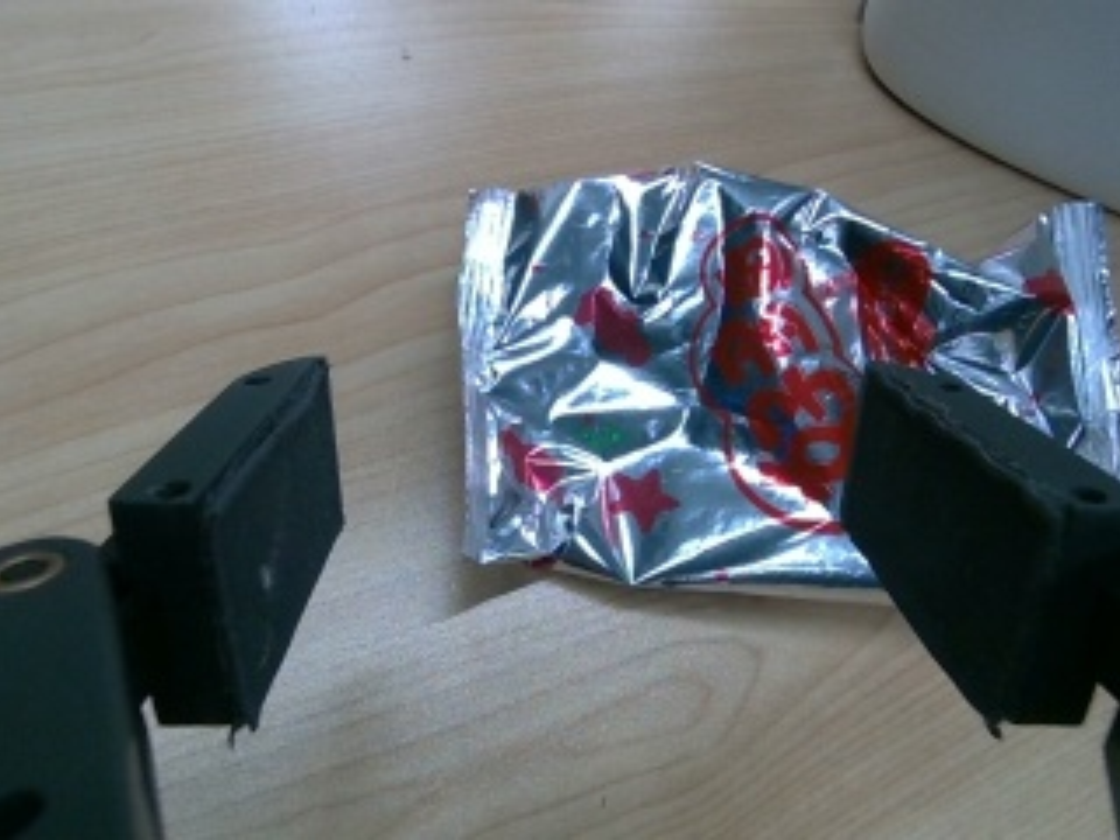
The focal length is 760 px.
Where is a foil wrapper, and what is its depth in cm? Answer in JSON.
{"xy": [687, 295], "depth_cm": 17.1}
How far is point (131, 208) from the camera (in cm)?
19.5
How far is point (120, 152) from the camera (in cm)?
20.5
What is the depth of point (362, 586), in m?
0.150
